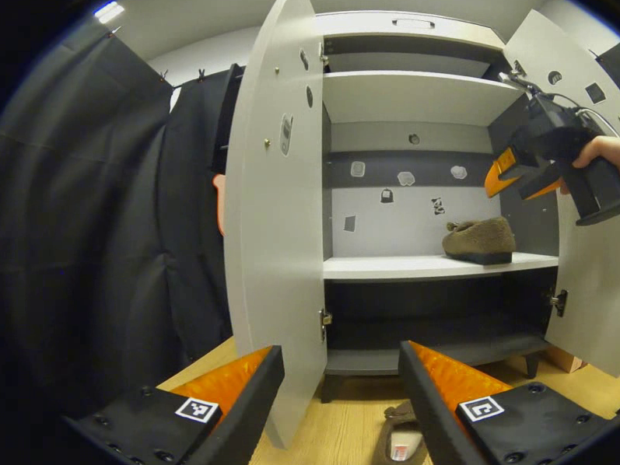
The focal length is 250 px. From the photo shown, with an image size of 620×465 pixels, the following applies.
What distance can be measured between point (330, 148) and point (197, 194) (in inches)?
30.80

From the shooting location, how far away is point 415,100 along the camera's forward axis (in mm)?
555

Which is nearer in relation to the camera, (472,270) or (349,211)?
(472,270)

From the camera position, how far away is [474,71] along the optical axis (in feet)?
1.700

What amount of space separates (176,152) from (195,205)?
0.344 meters

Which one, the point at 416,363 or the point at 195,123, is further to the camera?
the point at 195,123

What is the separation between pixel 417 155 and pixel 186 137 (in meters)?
1.146

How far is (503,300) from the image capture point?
1.837 ft

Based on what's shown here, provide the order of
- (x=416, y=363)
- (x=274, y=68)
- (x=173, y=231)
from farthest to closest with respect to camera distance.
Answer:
(x=173, y=231) → (x=274, y=68) → (x=416, y=363)

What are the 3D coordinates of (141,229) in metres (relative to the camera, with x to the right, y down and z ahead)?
(-0.806, -0.021, 0.993)

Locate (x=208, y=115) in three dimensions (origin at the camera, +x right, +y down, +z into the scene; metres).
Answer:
(-0.590, -0.732, 1.170)

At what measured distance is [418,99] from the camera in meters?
0.548

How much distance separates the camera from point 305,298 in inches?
13.94

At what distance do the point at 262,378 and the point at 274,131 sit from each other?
0.831 feet

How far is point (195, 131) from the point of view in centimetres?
115.9

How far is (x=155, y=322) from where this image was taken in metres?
0.973

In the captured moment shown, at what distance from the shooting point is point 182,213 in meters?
1.141

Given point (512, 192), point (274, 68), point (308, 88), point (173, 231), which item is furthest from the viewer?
point (173, 231)

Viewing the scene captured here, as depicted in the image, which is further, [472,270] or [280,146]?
[472,270]

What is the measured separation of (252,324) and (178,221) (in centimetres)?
113.0

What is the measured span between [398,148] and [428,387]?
2.465 ft

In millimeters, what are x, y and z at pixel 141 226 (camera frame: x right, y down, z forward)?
(-807, -34, 994)

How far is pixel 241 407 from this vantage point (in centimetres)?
8.2
